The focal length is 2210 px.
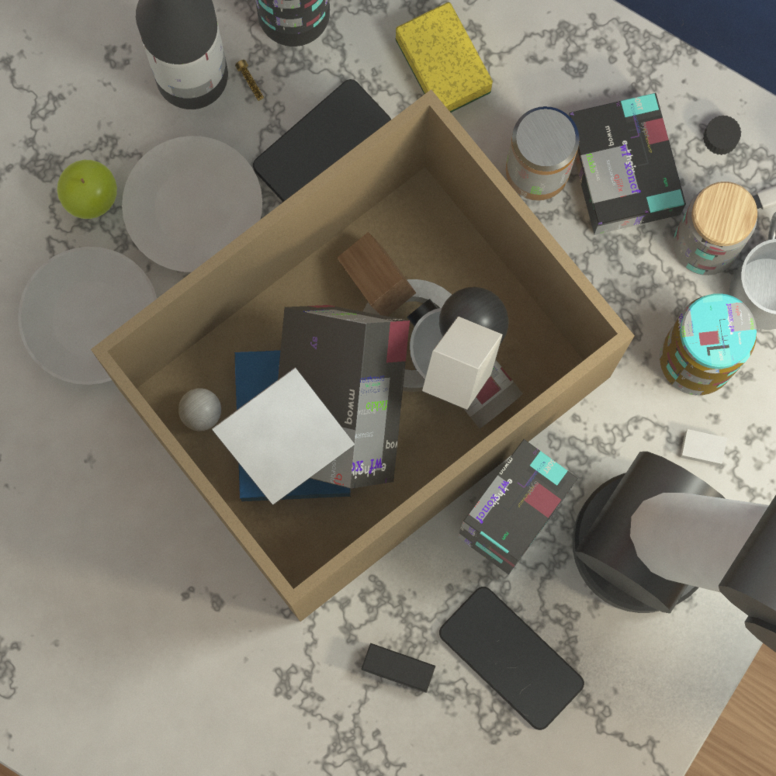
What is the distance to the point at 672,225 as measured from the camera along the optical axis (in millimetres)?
2279

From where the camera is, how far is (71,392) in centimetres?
224.8

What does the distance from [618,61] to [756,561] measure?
72.9 centimetres

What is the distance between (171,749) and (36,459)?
1.053 ft

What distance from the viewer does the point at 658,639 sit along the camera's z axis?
2207 mm

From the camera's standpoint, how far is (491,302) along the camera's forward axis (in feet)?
6.879

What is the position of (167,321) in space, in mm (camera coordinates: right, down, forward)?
(-209, -63, 2092)

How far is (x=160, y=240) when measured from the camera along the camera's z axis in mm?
2265

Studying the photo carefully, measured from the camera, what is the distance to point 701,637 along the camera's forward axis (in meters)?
2.208

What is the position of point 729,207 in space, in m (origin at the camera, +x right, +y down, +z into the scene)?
(0.331, -0.175, 2.142)

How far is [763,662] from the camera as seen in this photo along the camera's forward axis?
299.6cm

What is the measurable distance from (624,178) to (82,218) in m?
0.552

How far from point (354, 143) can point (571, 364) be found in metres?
0.320

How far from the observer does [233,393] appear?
7.366 feet

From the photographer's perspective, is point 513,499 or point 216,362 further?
point 216,362

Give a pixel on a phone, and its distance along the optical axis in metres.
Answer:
(511,658), 2.195 metres

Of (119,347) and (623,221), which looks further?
(623,221)

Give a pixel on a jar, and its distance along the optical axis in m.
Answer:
[715,228], 2.139 m
